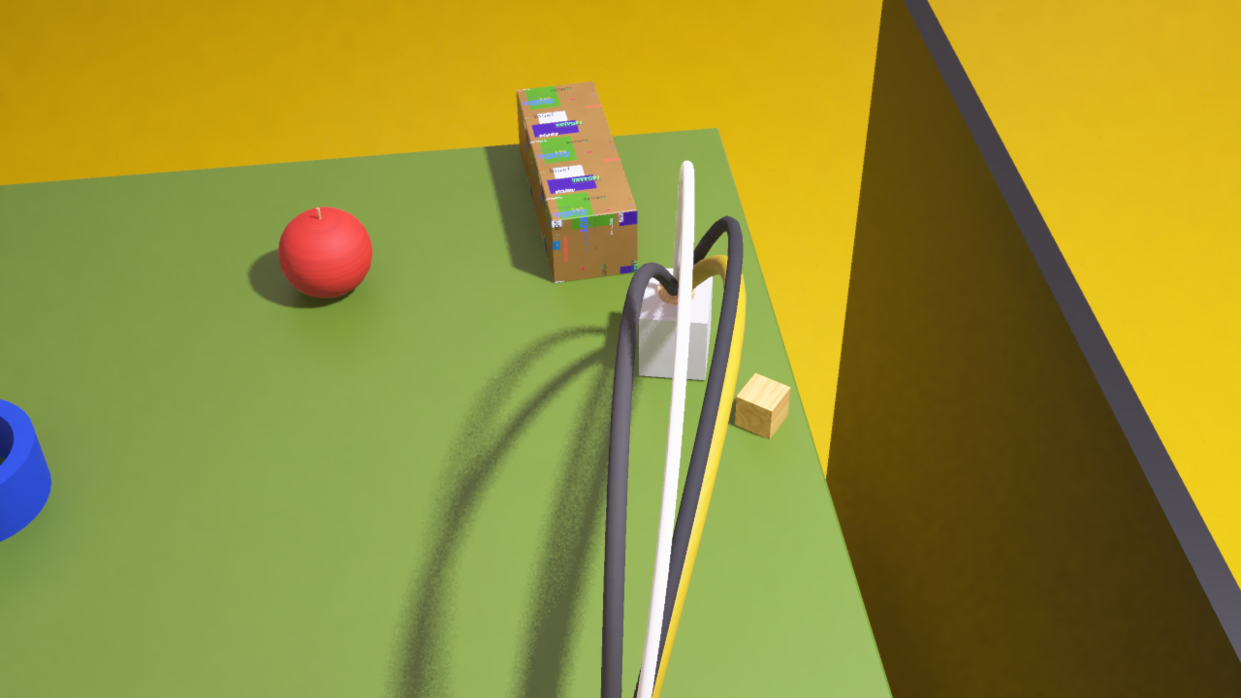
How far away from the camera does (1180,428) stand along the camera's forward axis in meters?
2.160

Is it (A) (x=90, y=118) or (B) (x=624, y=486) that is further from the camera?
(A) (x=90, y=118)

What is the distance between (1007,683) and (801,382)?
1027mm

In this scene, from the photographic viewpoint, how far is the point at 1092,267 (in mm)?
2414

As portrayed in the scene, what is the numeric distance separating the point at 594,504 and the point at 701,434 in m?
0.246

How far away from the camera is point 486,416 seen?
1181 mm

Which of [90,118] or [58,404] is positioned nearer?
[58,404]

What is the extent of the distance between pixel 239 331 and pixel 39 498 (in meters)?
0.214

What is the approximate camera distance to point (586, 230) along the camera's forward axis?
1.263 meters

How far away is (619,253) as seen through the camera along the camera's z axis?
1286mm

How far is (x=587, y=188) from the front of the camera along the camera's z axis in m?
1.280

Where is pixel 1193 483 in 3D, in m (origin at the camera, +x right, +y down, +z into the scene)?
(0.751, 0.176, 2.086)

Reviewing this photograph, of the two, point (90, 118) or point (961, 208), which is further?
point (90, 118)

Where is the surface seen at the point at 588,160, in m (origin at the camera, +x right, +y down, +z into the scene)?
(-0.026, -0.155, 1.308)

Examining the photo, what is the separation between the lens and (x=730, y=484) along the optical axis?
1.129 metres

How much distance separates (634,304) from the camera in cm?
94.2

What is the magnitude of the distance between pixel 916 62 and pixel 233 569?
0.681 m
